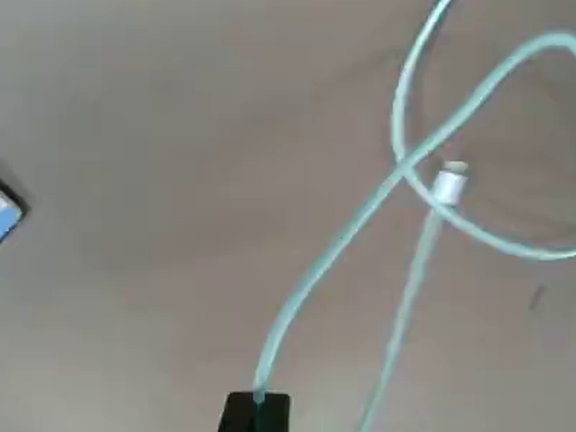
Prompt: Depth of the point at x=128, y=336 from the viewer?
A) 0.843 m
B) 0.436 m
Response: B) 0.436 m

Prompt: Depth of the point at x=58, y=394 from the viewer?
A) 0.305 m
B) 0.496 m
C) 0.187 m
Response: B) 0.496 m

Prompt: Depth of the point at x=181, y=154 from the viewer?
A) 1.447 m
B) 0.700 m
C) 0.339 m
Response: C) 0.339 m

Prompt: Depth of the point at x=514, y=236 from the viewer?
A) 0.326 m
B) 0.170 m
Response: A) 0.326 m

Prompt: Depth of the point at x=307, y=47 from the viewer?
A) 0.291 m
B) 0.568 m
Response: A) 0.291 m

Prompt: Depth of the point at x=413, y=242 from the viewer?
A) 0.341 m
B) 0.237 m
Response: A) 0.341 m

